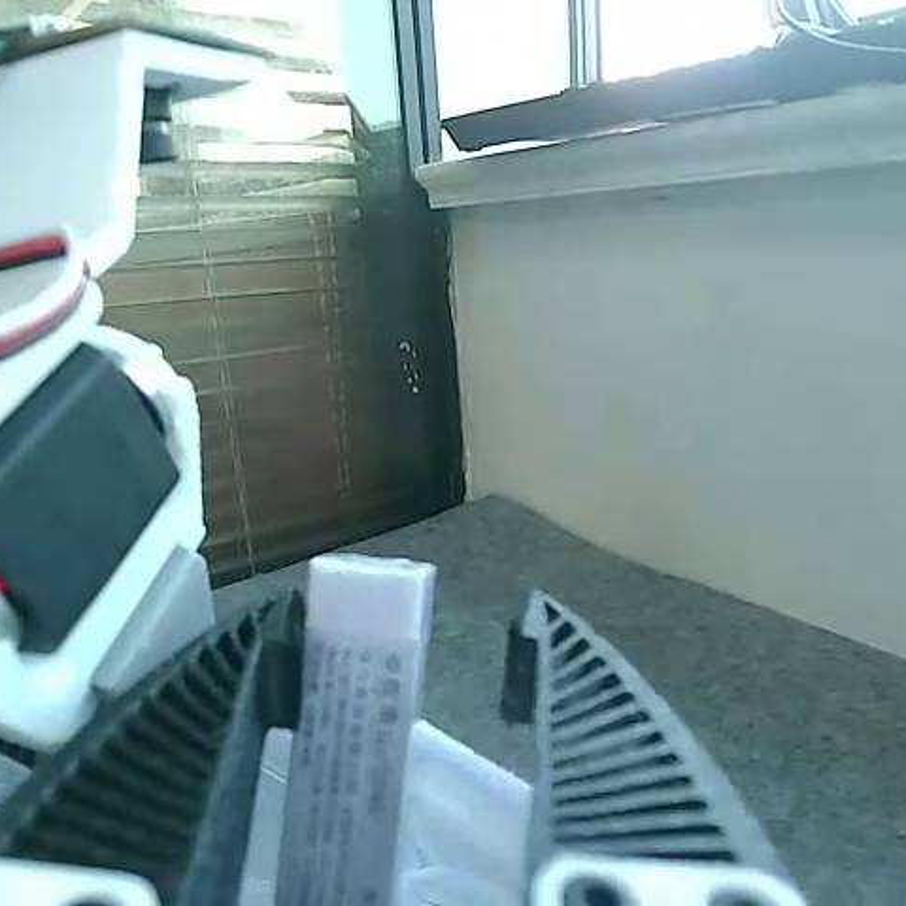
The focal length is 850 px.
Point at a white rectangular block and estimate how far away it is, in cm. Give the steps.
Location: (350, 755)
Endpoints: (298, 728), (408, 739)
Size in the image = √((408 - 298)² + (739 - 728)²) = 111 px
Real size ≈ 1.5 cm
Depth = focal length · real size / size in the image = 850 · 1.5 / 111 = 11.5 cm
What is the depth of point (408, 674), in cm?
11.6
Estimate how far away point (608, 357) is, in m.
0.55
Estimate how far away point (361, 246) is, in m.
0.66
